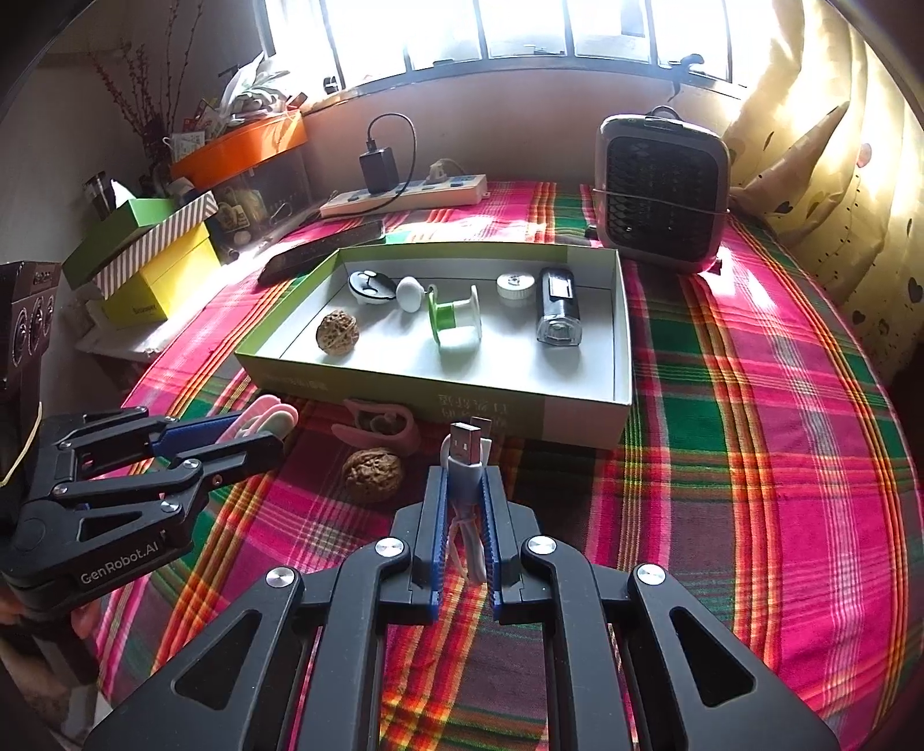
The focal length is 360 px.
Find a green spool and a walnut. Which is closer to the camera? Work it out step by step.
Green spool: at (454, 318), depth ~ 21.7 cm
Walnut: at (373, 475), depth ~ 14.9 cm
Compare the depths: 14.9 < 21.7
Answer: walnut
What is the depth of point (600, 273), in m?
0.24
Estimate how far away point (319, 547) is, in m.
0.15
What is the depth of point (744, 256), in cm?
27.9
